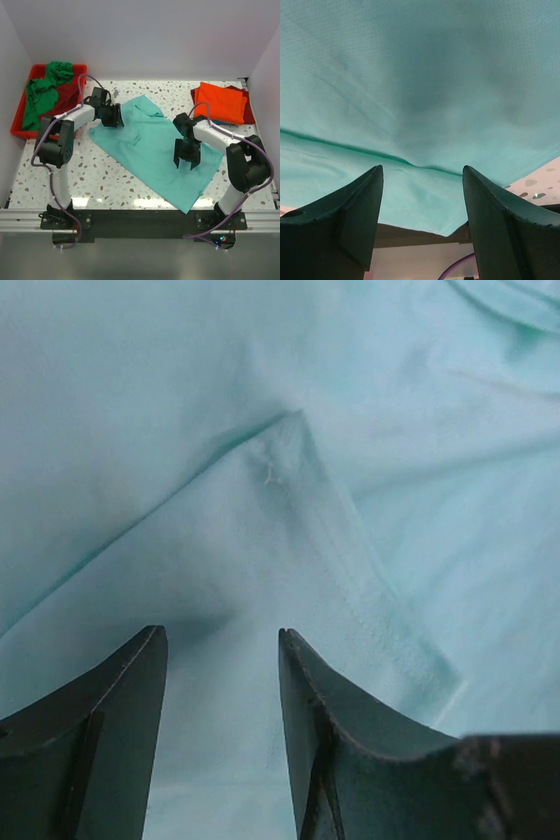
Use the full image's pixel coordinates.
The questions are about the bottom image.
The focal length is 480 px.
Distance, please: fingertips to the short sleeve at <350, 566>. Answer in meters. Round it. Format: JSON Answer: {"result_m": 0.06}
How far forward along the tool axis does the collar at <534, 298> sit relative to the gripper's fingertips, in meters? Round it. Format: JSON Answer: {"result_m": 0.12}
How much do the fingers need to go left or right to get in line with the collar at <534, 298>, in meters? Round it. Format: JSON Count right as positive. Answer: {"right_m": 0.12}
